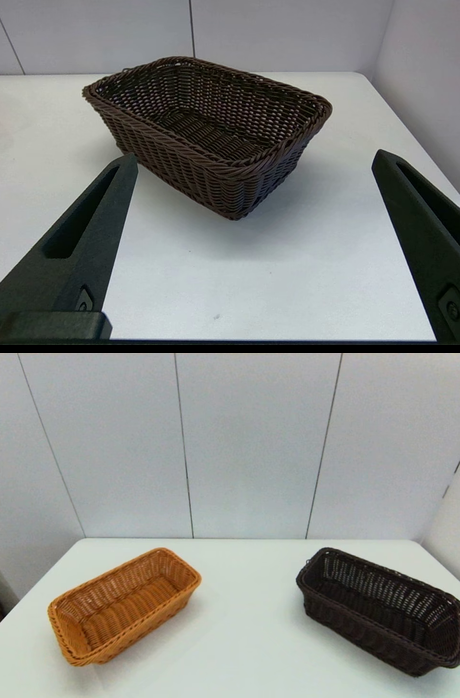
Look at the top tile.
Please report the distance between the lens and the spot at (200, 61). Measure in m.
That's 0.49 m.

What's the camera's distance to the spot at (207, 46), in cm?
67 cm from the camera.

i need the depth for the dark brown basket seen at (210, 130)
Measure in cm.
The camera is 50 cm from the dark brown basket seen at (210, 130).

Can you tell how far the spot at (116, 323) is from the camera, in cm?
Roughly 27 cm.

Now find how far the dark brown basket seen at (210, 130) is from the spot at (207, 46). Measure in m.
The distance is about 0.27 m.

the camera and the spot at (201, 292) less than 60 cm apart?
yes

